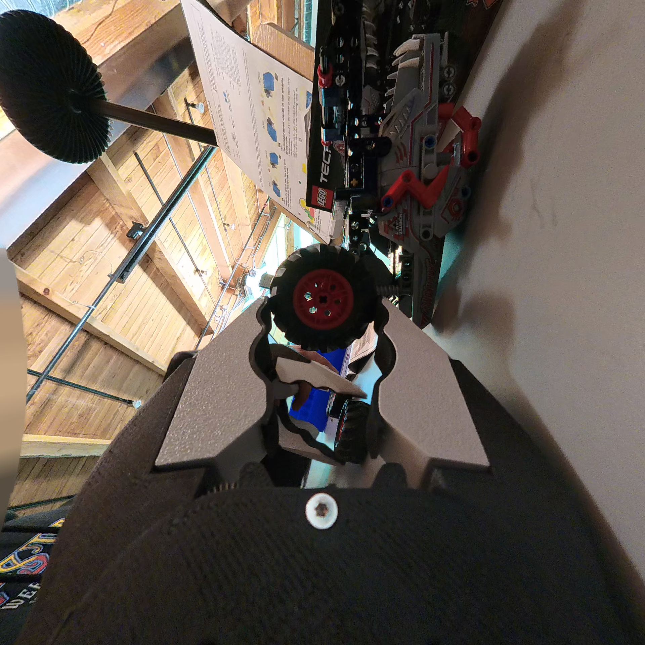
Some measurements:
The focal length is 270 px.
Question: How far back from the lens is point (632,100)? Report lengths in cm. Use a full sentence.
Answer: Point (632,100) lies at roughly 7.2 centimetres from the camera.

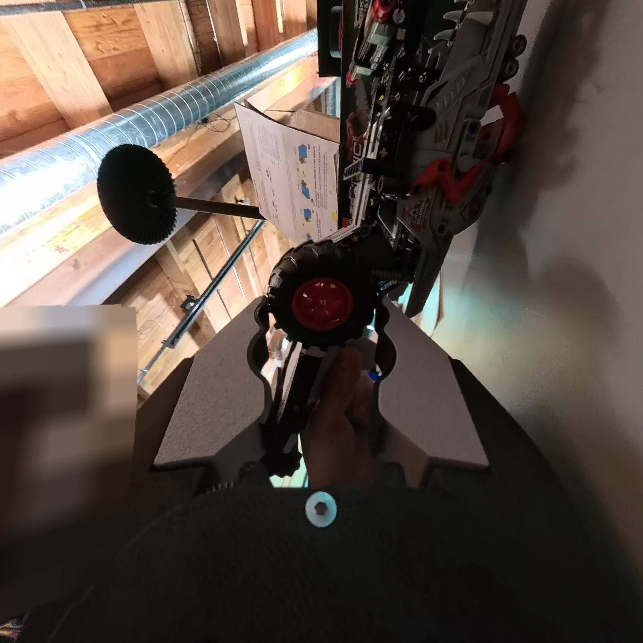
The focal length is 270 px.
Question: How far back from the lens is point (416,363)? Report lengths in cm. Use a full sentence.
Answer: Point (416,363) lies at roughly 8.8 centimetres from the camera.

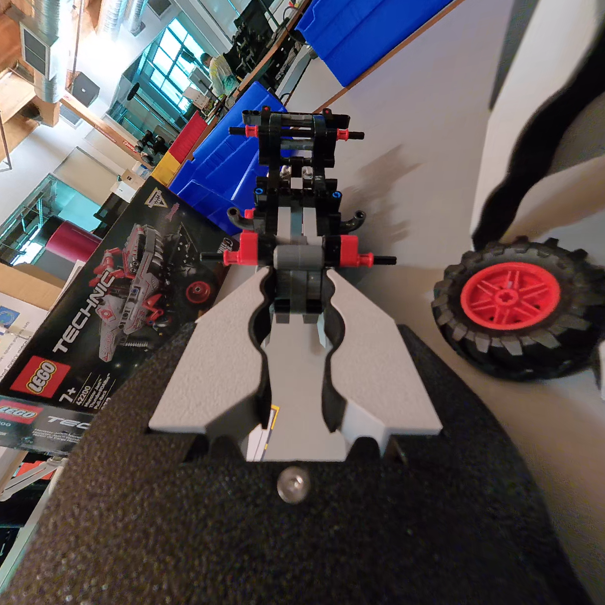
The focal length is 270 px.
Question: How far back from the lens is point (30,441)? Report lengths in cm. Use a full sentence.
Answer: Point (30,441) lies at roughly 26.3 centimetres from the camera.

